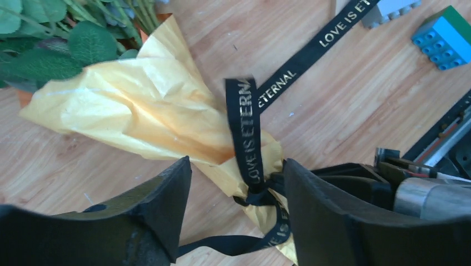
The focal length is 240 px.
<question>Which of these is nearer to the robot's fingertips: the black printed strap at column 305, row 58 or the paper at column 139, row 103?</question>
<answer>the paper</answer>
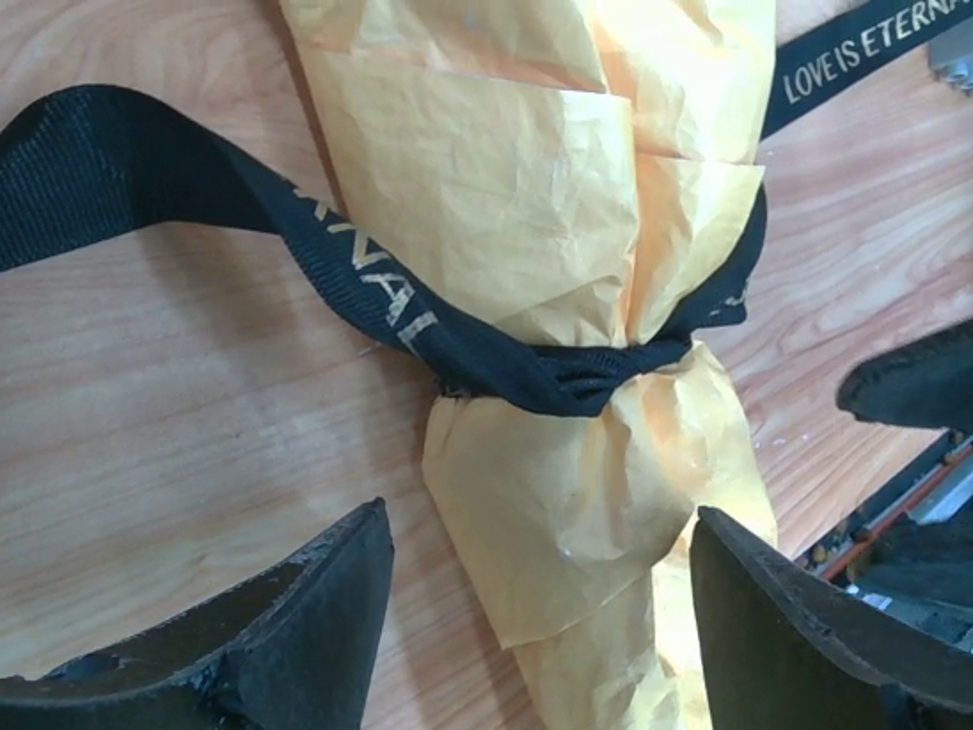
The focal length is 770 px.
<question>Which of these is nearer to the robot's fingertips: the paper at column 542, row 123 or the strap at column 103, row 167?</question>
<answer>the paper</answer>
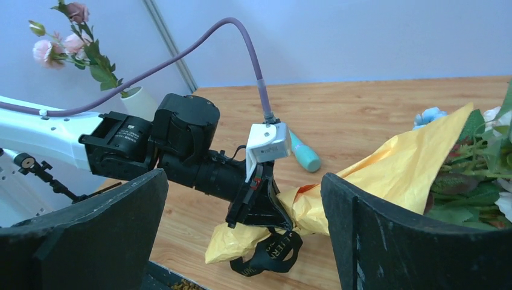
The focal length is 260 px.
<question>Which of these is nearer to the robot's fingertips: the black strap at column 272, row 250 or the paper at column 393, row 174?</question>
<answer>the paper</answer>
